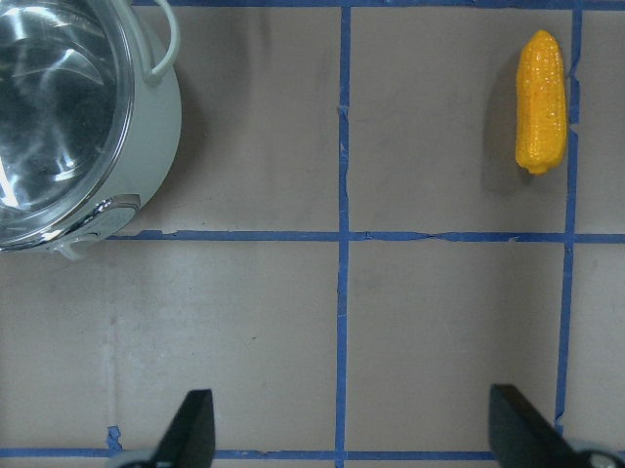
Give the depth of pixel [376, 218] relative to the camera.
(a) 56.3 inches (b) 18.6 inches (c) 98.1 inches (d) 32.3 inches
b
Estimate the camera's range to pixel [192, 269].
(a) 2.3 inches (b) 4.6 inches (c) 9.3 inches (d) 18.7 inches
d
From this vantage point, how far off is pixel [492, 146]?
(a) 7.1 inches (b) 18.4 inches (c) 11.4 inches (d) 29.6 inches
b
Given 31 inches, is pixel [104, 162] nearer the camera than that?
(a) Yes (b) No
a
